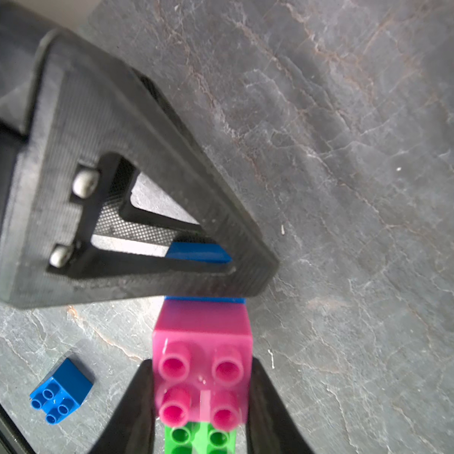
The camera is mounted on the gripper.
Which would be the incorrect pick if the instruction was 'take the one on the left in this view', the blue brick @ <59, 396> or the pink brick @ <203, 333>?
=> the pink brick
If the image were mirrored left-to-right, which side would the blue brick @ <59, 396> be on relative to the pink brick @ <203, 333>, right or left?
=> right
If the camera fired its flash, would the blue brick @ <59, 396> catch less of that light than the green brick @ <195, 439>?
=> yes
